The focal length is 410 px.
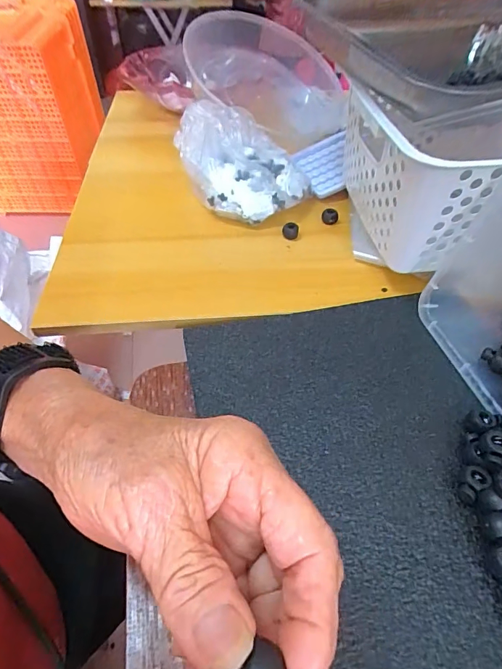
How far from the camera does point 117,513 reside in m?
0.129

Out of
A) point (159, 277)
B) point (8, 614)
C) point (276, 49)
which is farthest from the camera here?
point (276, 49)

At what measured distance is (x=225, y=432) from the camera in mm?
145

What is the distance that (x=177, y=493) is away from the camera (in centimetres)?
13.1

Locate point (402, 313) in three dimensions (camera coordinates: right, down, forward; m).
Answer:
(0.129, -0.018, 0.350)

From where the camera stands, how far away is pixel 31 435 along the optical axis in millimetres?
174

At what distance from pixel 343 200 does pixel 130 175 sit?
27.8 centimetres

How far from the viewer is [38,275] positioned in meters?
0.903

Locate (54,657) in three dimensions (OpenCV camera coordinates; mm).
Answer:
(-128, 210, 267)

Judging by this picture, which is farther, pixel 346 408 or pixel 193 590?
pixel 346 408

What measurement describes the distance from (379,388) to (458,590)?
12.7 centimetres

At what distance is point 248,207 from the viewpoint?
0.431 metres

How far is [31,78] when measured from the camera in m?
1.072

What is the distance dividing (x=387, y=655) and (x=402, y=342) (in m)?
0.207

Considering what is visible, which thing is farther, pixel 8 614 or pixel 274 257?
pixel 274 257

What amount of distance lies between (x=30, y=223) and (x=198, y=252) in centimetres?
136.4

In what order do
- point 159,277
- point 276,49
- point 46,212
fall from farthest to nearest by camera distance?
point 46,212 > point 276,49 > point 159,277

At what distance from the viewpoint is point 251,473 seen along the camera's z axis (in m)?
0.135

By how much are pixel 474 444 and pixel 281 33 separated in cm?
61.6

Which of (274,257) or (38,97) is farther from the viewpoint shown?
(38,97)

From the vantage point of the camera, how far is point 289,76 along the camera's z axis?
656 mm

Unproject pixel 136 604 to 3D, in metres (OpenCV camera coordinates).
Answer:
(-0.059, 0.139, 0.211)

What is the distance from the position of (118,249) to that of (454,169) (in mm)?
302
